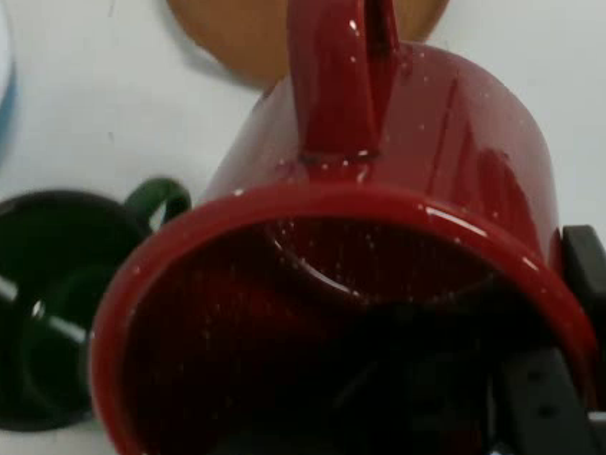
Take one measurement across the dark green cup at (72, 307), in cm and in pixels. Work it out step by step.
Physical size ≈ 8.7 cm
Edges: (72, 191), (72, 422)
Apparent size = 422 - 191 = 231 px
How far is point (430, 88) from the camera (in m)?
0.174
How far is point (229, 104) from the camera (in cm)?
43.1
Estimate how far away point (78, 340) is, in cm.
37.0
